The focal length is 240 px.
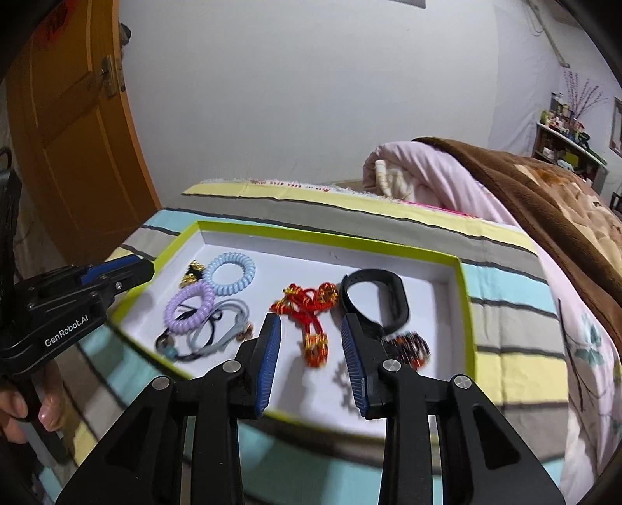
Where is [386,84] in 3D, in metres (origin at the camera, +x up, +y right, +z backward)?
(0.900, 0.392, -0.929)

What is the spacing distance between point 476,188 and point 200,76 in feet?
3.859

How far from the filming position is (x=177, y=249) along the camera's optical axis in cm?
23.1

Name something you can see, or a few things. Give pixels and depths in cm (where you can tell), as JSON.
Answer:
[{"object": "green-rimmed tray", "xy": [331, 239], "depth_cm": 21.8}, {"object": "red knotted cord", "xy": [307, 307]}, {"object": "striped bed", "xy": [505, 280], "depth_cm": 19.2}]

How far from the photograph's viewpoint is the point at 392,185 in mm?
527

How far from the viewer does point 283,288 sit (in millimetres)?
213

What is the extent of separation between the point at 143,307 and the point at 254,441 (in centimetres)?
16.2

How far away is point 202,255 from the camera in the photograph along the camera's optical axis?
0.843 feet

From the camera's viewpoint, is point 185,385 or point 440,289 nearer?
point 185,385

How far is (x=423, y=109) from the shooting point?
1033 mm

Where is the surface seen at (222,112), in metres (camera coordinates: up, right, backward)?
(0.714, -0.419, -0.931)

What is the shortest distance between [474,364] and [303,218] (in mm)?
241

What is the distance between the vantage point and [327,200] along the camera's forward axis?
318 millimetres

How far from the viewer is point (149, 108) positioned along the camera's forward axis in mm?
813

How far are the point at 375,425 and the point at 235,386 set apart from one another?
0.106 meters

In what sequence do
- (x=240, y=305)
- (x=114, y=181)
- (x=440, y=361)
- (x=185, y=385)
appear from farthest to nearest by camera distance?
(x=114, y=181)
(x=240, y=305)
(x=440, y=361)
(x=185, y=385)

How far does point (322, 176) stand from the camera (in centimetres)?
125.9
